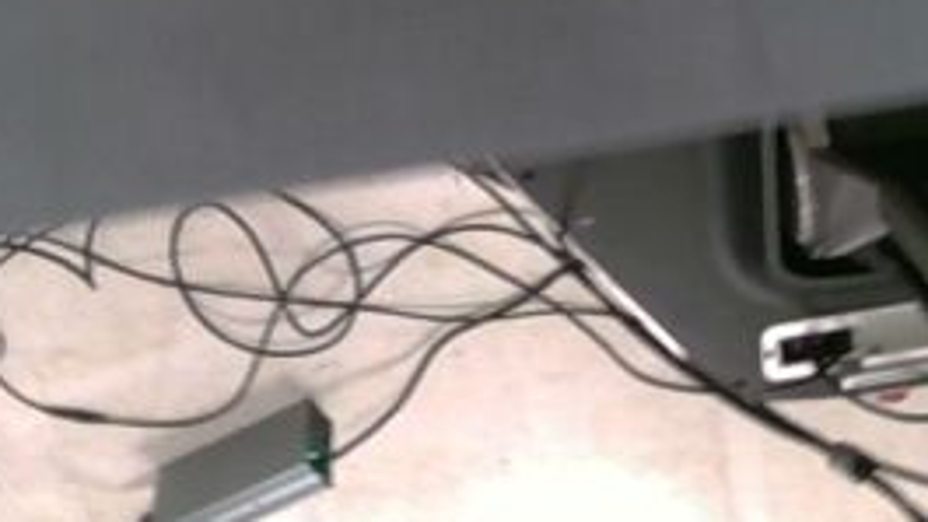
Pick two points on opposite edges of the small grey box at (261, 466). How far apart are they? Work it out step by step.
Real size ≈ 21.8 cm
Endpoints: (152, 518), (330, 435)
Apparent size = sqrt((330 - 152)^2 + (518 - 435)^2) = 196 px
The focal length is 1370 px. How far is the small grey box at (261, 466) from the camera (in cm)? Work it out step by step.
Depth = focal length * real size / apparent size = 1370 * 21.8 / 196 = 152.4 cm
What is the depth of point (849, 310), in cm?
103.2
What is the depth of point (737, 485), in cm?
160.2
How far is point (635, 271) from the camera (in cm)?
101.4
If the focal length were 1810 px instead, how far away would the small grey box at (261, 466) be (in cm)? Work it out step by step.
Depth = focal length * real size / apparent size = 1810 * 21.8 / 196 = 201.3 cm
